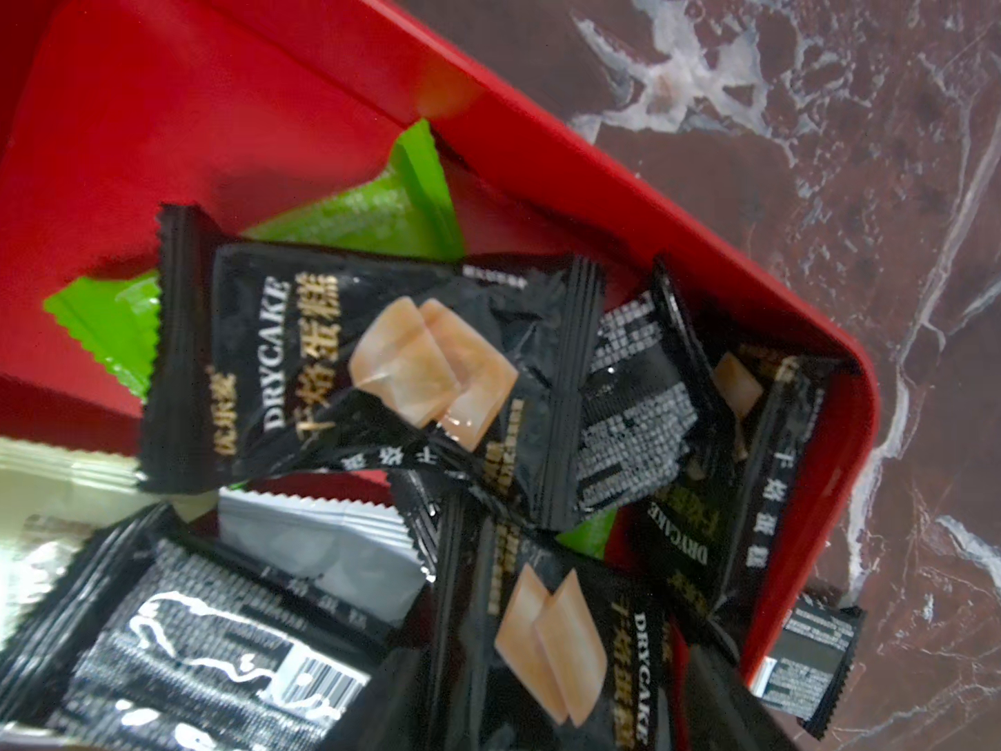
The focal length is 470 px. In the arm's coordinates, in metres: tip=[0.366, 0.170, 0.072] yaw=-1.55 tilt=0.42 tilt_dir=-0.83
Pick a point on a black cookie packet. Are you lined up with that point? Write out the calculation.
Black cookie packet: pixel (546, 667)
Where the gripper would land: (551, 666)
Offset right in the picture ≈ 0.000 m
Offset up in the picture ≈ -0.001 m
Picture right, in the arm's axes = (cos(yaw), sin(yaw)) = (cos(-1.55), sin(-1.55)) = (0.021, -1.000)
Picture up, in the arm's axes = (-sin(yaw), cos(yaw)) = (1.000, 0.021)
Move = offset right × picture right + offset up × picture up = 0.000 × (0.021, -1.000) + (-0.001) × (1.000, 0.021) = (-0.001, 0.000) m
Goal = tip + move = (0.366, 0.170) + (-0.001, 0.000) = (0.365, 0.170) m
Length of the move = √((-0.001)² + 0.000²) = 0.001 m
Lined up (within 0.02 m)? 0.001 < 0.02, so yes
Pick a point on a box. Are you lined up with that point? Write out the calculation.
Box: pixel (188, 108)
Where the gripper would land: (551, 666)
Offset right in the picture ≈ -0.069 m
Offset up in the picture ≈ 0.108 m
Picture right, in the arm's axes = (cos(yaw), sin(yaw)) = (cos(-1.55), sin(-1.55)) = (0.021, -1.000)
Picture up, in the arm's axes = (-sin(yaw), cos(yaw)) = (1.000, 0.021)
Move = offset right × picture right + offset up × picture up = -0.069 × (0.021, -1.000) + 0.108 × (1.000, 0.021) = (0.107, 0.071) m
Goal = tip + move = (0.366, 0.170) + (0.107, 0.071) = (0.473, 0.241) m
Length of the move = √(0.107² + 0.071²) = 0.128 m
Lined up (within 0.02 m)? 0.128 ≥ 0.02, so no
